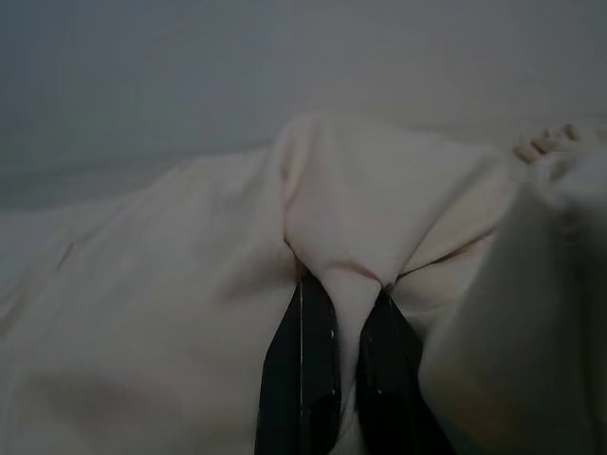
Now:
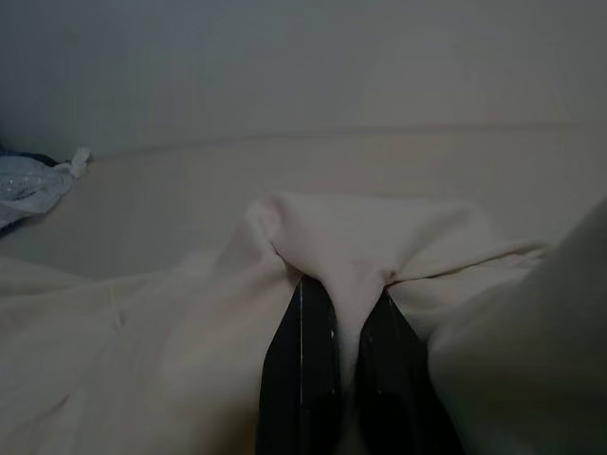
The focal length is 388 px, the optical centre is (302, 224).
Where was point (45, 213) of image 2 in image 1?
out of view
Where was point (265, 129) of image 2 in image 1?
[156, 145]
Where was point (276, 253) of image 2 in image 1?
moved
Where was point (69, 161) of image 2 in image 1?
out of view
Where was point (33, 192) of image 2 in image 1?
out of view
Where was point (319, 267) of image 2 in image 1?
moved
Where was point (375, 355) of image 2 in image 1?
on the gripper
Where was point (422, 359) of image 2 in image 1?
on the gripper
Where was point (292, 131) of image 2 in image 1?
[188, 146]
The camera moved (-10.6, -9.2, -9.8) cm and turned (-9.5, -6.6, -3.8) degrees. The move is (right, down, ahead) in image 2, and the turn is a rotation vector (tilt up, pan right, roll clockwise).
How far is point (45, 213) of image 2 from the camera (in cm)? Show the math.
Same point in image 1: out of view, so can't triangulate
Depth: about 80.7 cm
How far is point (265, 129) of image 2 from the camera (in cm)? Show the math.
Same point in image 1: (156, 145)
Lens distortion: small
With the camera's turn undone = (156, 145) rotated by (9.5, 6.6, 3.8) degrees = (207, 71)
Disparity in x = 207 - 265 = -58 px
Pixels from centre = 207 - 302 = -95 px
Depth = (focal length * move right - pixels from centre * move ahead) / disparity = (388 * (-10.6) - (-95) * (-9.8)) / (-58) = (-4112.8 - 931) / (-58) = -5043.8 / (-58) = 87.0 cm
